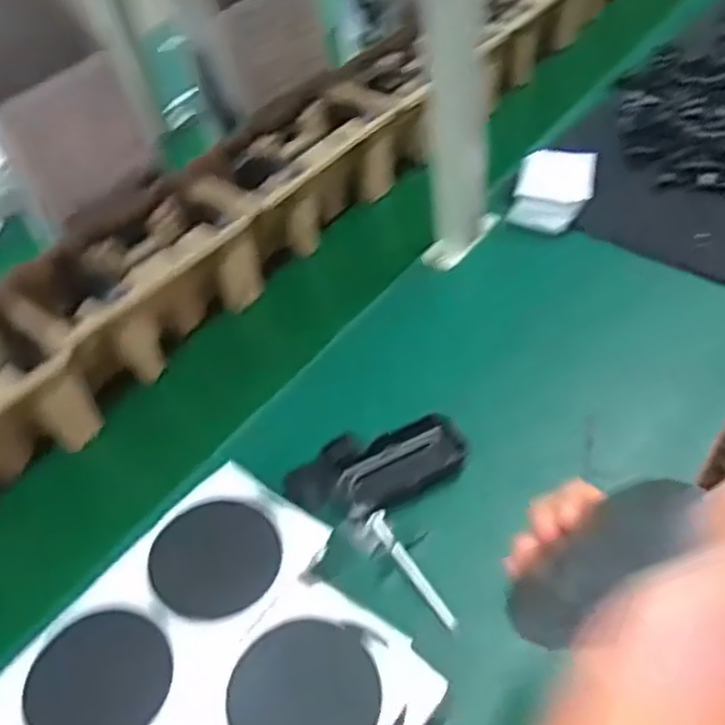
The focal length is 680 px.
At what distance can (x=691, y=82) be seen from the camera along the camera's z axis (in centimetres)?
88.3

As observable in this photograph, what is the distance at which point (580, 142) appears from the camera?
0.874 m

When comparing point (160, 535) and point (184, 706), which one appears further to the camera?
point (160, 535)

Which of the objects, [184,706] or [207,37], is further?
[207,37]

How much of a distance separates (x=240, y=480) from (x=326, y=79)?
0.556 meters

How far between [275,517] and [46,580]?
252mm

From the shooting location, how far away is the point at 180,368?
75.3 centimetres

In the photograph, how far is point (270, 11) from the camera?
2.567 ft

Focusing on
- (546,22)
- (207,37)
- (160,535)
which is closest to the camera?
(160,535)

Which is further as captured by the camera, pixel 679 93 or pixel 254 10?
pixel 679 93

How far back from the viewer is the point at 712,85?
34.25 inches

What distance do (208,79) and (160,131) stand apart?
0.227 metres

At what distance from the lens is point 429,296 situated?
2.382 feet

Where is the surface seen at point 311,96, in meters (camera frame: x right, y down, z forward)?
(-0.063, -0.332, 0.845)

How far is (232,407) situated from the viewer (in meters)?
0.734

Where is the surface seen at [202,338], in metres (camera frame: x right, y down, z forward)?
(-0.184, -0.028, 0.782)

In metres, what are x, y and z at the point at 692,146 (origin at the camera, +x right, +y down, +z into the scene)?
(0.387, -0.253, 0.794)

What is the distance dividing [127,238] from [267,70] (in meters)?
0.267

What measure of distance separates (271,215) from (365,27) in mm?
557

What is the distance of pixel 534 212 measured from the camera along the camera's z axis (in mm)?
763

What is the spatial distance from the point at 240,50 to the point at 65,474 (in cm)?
50.2

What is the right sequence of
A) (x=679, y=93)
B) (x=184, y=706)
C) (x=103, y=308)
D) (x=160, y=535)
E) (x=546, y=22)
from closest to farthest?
(x=184, y=706), (x=160, y=535), (x=103, y=308), (x=679, y=93), (x=546, y=22)

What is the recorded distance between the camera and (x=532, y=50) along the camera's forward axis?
0.988m
